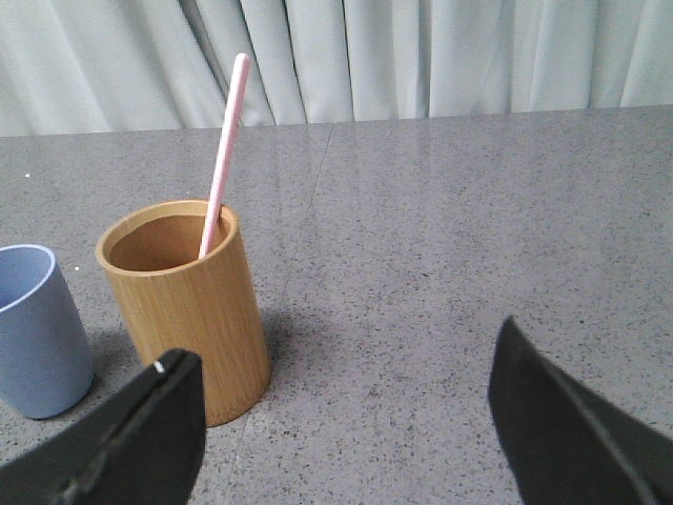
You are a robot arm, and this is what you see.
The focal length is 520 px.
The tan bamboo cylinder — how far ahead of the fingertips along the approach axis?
15.8 centimetres

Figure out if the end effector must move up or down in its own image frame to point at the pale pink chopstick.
up

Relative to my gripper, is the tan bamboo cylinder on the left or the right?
left

